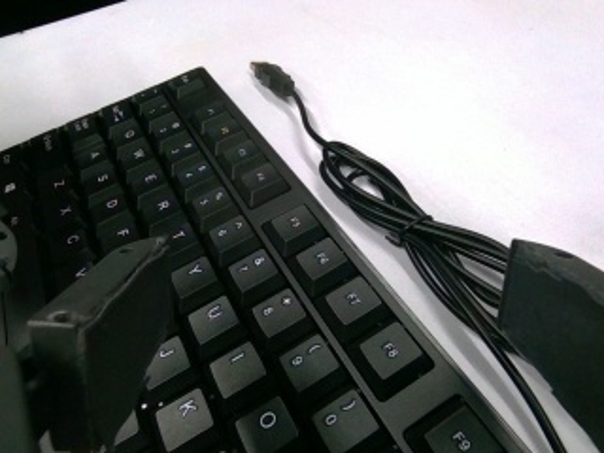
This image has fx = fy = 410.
How far does the loose plug at (270,74) lie from the point of view of this shot? No need to be exact. Don't use digits.
twenty-four centimetres
How far is the spot at (12,184) from me, looking through this camera? No need to be exact. Don't use digits.
nineteen centimetres
Need depth of the spot at (129,187) from the camera. No need to be exact. Don't use digits.
eighteen centimetres
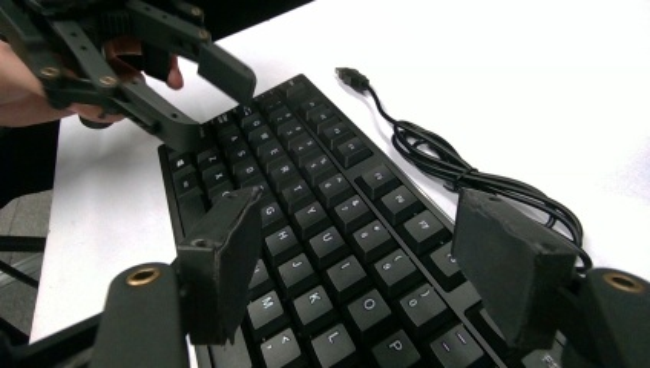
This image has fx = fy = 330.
How far does the keys at (311,215) lie from the point of view of this shot? No need to be exact. Don't use digits.
seventeen centimetres
How far is the spot at (540,236) from me, looking through this camera? No need to be exact. Don't use digits.
seven centimetres
Need depth of the spot at (89,59) from the camera. No need to be exact. Don't use digits.
seventeen centimetres
